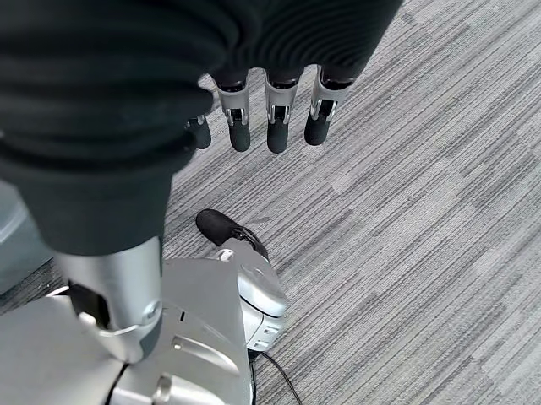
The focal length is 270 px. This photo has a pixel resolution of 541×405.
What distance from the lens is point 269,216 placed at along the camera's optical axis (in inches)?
23.16

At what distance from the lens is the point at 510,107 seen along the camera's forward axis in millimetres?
615

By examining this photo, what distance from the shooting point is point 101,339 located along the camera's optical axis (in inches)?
2.89

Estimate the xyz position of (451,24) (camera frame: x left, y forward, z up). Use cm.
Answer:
(-45.7, 62.8, 44.7)

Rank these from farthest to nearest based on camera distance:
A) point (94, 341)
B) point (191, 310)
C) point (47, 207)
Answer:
point (191, 310) → point (94, 341) → point (47, 207)

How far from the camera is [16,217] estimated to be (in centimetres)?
36.7

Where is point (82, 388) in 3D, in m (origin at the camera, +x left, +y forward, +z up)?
(0.043, 0.066, -0.043)

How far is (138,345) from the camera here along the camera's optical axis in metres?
0.077

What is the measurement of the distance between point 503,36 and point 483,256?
0.528 meters

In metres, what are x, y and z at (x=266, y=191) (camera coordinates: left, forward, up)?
(-0.020, 0.592, 0.050)

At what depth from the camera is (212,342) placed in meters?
0.144

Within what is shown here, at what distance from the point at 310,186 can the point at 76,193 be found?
1.870 ft

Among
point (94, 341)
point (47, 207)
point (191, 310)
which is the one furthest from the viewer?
point (191, 310)

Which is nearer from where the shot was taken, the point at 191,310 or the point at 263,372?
the point at 191,310

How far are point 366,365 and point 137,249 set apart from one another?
0.655 m

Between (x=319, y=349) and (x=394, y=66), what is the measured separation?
25.94 inches

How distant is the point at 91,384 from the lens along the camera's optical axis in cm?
6.8

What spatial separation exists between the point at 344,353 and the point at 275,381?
15.7cm

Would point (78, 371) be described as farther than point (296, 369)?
No

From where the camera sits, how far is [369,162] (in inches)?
23.76

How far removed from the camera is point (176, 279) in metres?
0.189

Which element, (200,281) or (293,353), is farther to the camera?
(293,353)

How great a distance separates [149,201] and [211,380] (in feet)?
0.330
